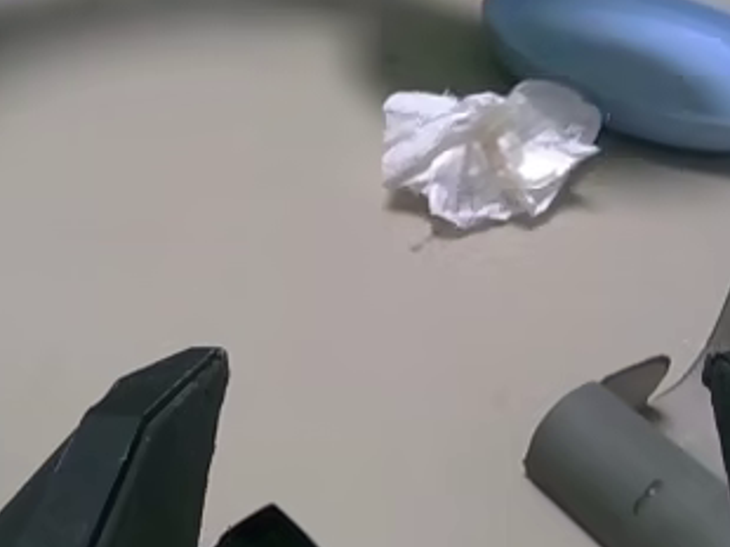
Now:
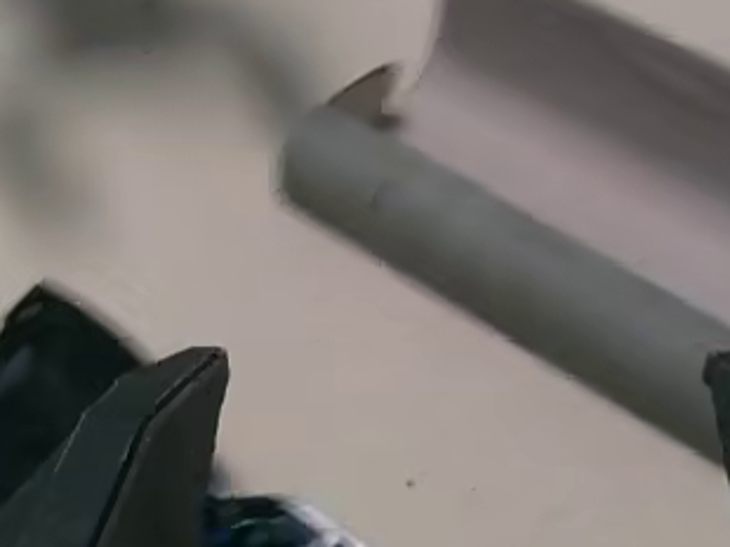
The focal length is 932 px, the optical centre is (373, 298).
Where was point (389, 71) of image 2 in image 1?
[668, 362]
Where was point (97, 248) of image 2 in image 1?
[329, 479]
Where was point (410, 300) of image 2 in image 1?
out of view
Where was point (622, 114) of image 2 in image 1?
out of view
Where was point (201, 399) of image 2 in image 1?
on the gripper
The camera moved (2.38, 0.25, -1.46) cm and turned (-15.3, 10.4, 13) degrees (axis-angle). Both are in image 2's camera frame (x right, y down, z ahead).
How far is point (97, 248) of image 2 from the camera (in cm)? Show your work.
Same point in image 1: (329, 479)
Lens distortion: small
Corrected for the turn = (329, 479) rotated by (15.3, -10.4, -13) degrees = (173, 255)
Disparity in x = 173 - 97 = 76 px
Pixels from centre = 173 - 373 = -200 px
Depth = (focal length × move right - pixels from centre × move ahead) / disparity = (932 × 2.38 - (-200) × (-1.46)) / 76 = (2218.16 - 292) / 76 = 1926.16 / 76 = 25.3 cm
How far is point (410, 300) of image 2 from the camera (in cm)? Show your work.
Same point in image 1: out of view, so can't triangulate
Depth by eye ≈ 25.7 cm
